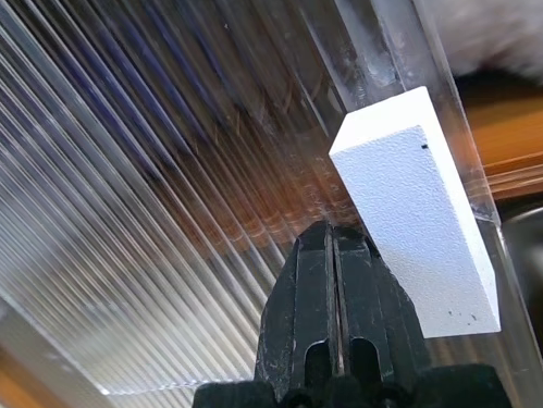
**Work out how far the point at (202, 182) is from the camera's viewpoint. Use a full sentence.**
The photo places the point at (202, 182) at a depth of 14.5 cm.

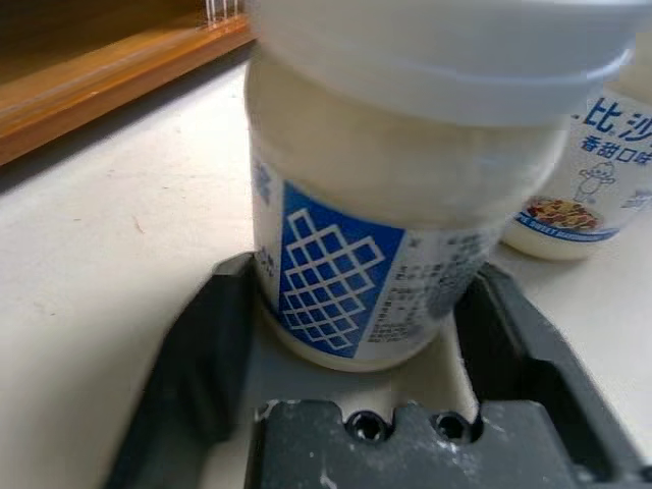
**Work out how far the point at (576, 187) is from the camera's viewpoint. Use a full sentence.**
The photo places the point at (576, 187) at a depth of 11.7 cm.

